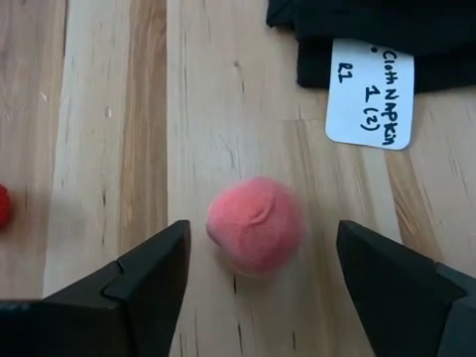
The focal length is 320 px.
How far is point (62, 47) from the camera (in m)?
0.143
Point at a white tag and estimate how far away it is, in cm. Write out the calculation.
Location: (370, 104)
Edges: (330, 91), (413, 98)
Span in pixels = sqrt((413 - 330)**2 + (98 - 91)**2) = 83 px
Physical span ~ 3.5 cm
Depth = focal length * physical span / span in pixels = 320 * 3.5 / 83 = 13.5 cm
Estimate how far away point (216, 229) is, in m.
0.101
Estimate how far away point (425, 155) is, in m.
0.136
